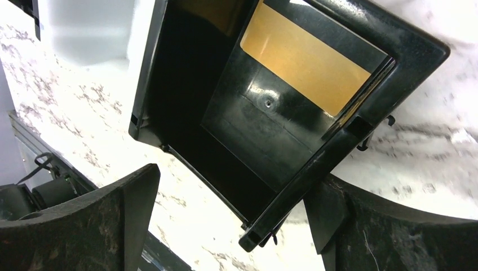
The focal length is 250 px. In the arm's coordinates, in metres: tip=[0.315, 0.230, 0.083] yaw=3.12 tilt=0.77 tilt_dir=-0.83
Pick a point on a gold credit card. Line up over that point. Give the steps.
Gold credit card: pixel (324, 75)
Spot straight below the gripper: (268, 141)
Error right in the image ≈ 0.040 m
Error up in the image ≈ 0.053 m
Image right, in the arm's axes = (cos(yaw), sin(yaw)) = (cos(3.12), sin(3.12)) = (-1.000, 0.022)
Image up, in the arm's axes = (-sin(yaw), cos(yaw)) = (-0.022, -1.000)
Move = error right × image right + error up × image up = 0.040 × (-1.000, 0.022) + 0.053 × (-0.022, -1.000) = (-0.041, -0.052) m
New position = tip + move = (0.315, 0.230) + (-0.041, -0.052) = (0.274, 0.178) m
Length of the move = √((-0.041)² + (-0.052)²) = 0.066 m
Lined up before moving (within 0.02 m)? 0.066 ≥ 0.02, so no
